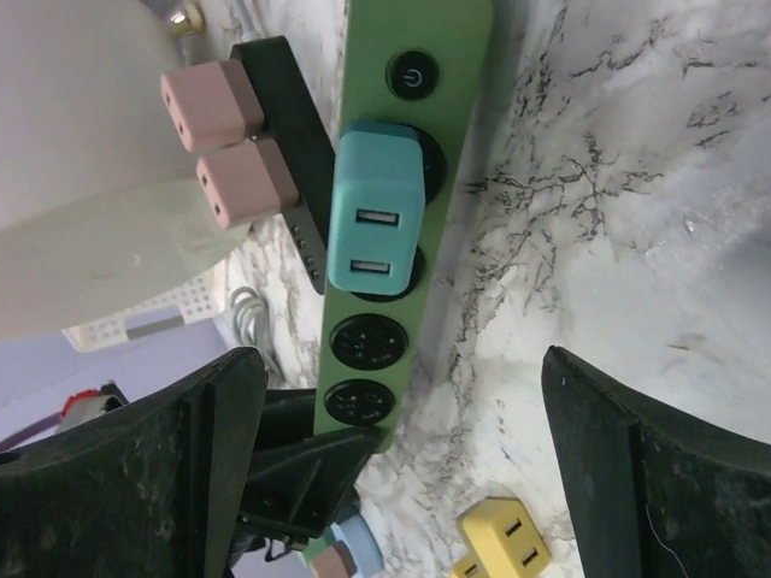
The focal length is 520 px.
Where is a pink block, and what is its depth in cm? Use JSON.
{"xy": [212, 105], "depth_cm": 29.1}
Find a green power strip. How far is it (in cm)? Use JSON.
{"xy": [404, 30], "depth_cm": 16.1}
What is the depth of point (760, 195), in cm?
13.5
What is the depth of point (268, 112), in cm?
30.5
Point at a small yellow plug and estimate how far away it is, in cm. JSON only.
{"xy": [500, 532], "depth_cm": 28.9}
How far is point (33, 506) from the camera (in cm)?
6.1
